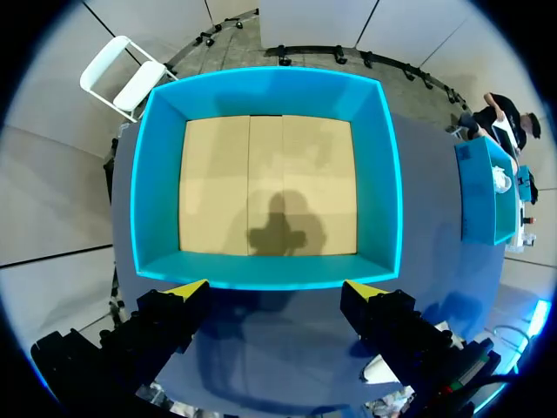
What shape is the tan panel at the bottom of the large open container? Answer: Roughly rectangular
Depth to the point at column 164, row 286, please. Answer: 34.0 centimetres
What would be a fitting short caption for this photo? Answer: Robot grippers beside an open blue bin on a table
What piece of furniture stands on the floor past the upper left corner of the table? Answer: A white chair stands on the floor there.
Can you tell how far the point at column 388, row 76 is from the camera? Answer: 114.3 centimetres
